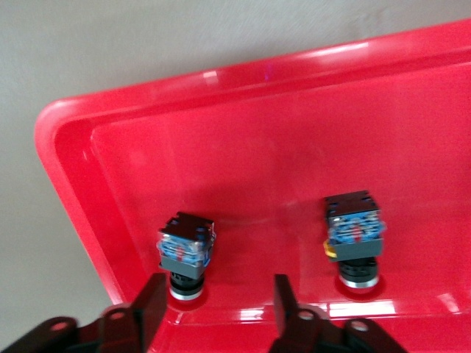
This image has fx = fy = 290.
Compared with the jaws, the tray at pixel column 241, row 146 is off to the right.
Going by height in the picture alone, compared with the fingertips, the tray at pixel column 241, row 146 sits higher.
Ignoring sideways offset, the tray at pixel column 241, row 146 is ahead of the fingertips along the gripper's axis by 54 mm.
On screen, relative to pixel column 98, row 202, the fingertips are lower.
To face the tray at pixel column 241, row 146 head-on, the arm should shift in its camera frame up.
